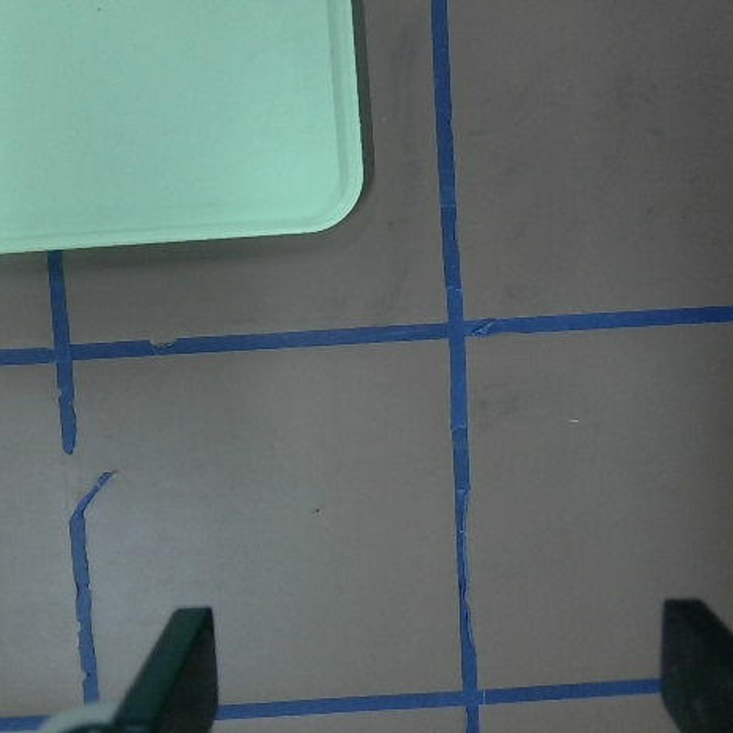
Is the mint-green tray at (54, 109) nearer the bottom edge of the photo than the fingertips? No.
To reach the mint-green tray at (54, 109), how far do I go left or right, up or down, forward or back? To get to the mint-green tray: 20.9 cm left, 17.6 cm up and 29.6 cm forward.
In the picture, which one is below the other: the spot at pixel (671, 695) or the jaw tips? The spot at pixel (671, 695) appears below the jaw tips in the picture.
